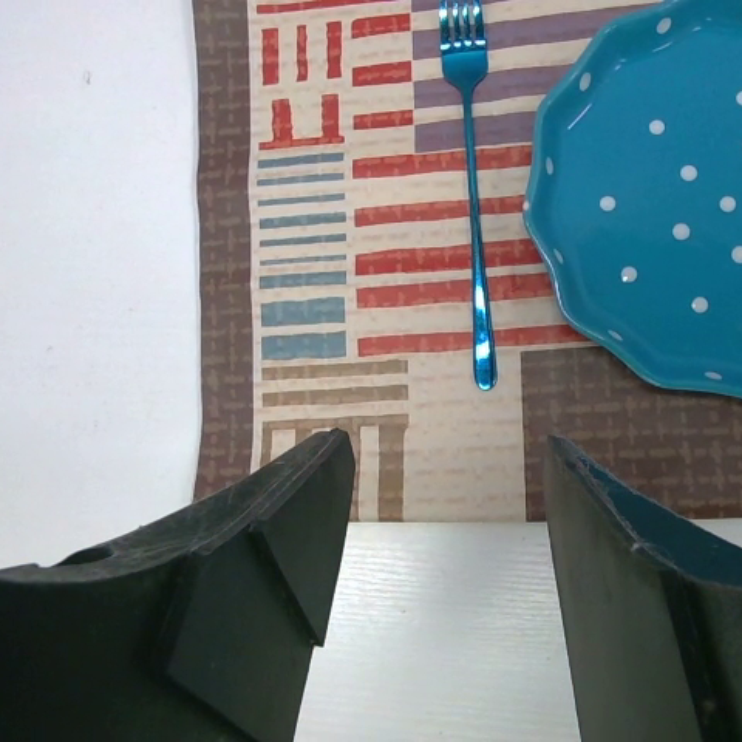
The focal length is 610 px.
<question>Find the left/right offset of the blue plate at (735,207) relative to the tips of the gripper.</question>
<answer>Roughly 0.136 m to the right.</answer>
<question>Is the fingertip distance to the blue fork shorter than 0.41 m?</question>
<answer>Yes.</answer>
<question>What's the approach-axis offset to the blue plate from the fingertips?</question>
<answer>I'd say 0.166 m.</answer>
